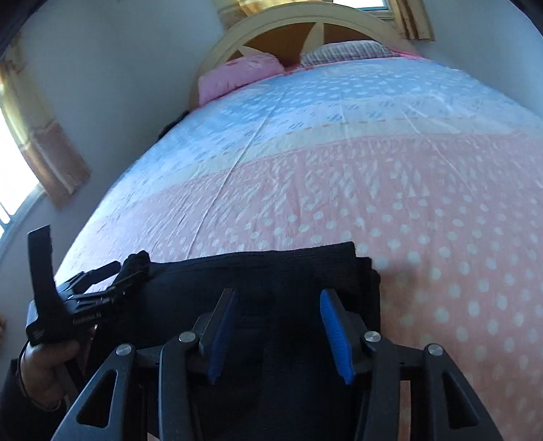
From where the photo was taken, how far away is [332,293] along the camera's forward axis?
100 mm

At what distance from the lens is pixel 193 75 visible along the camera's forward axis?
5.095ft

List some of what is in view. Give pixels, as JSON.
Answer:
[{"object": "folded pants", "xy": [275, 270]}]

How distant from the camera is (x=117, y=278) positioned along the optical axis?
19.6 centimetres

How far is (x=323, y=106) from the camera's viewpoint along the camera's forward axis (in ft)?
1.419

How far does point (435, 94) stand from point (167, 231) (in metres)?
0.617

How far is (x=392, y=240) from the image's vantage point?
14.5cm

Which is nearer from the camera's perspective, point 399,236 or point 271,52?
point 399,236

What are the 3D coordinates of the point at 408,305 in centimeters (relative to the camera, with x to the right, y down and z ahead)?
(8.3, 5.0, 10.8)

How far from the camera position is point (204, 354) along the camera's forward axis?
6.2 cm

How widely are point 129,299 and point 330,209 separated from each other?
21.9 centimetres

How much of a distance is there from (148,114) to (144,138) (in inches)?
11.19

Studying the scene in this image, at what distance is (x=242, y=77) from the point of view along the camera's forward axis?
1134mm

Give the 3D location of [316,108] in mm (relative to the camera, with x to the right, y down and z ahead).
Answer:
(96, -247, 437)

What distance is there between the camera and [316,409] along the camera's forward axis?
77 mm

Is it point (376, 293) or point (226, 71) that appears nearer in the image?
point (376, 293)

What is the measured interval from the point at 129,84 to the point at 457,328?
255.1 cm

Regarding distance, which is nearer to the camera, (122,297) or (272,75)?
(122,297)
